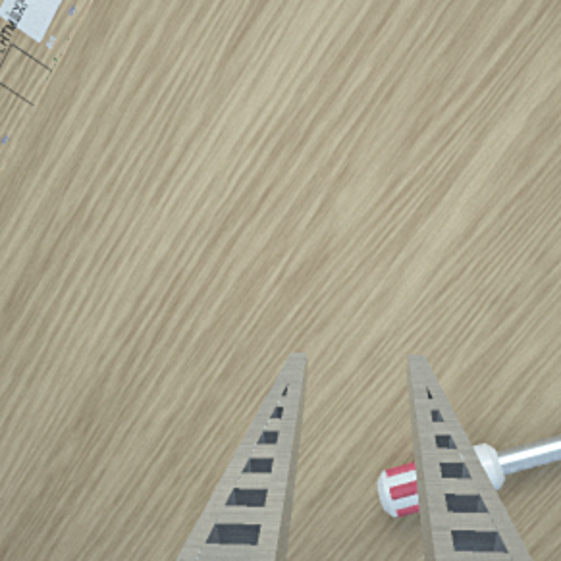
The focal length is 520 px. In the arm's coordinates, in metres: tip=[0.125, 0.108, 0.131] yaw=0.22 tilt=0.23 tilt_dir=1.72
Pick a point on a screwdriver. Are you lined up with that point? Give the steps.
Screwdriver: pixel (521, 457)
Going straight down, the gripper lands at: (355, 290)
Offset right in the image ≈ 0.065 m
Offset up in the image ≈ -0.065 m
Image right, in the arm's axes = (cos(yaw), sin(yaw)) = (cos(0.22), sin(0.22)) = (0.976, 0.218)
Image up, in the arm's axes = (-sin(yaw), cos(yaw)) = (-0.218, 0.976)
Move = offset right × image right + offset up × image up = 0.065 × (0.976, 0.218) + (-0.065) × (-0.218, 0.976) = (0.078, -0.049) m
New position = tip + move = (0.125, 0.108) + (0.078, -0.049) = (0.203, 0.059) m
Distance to move = √(0.078² + (-0.049)²) = 0.092 m
Lined up (within 0.02 m)? 0.092 ≥ 0.02, so no
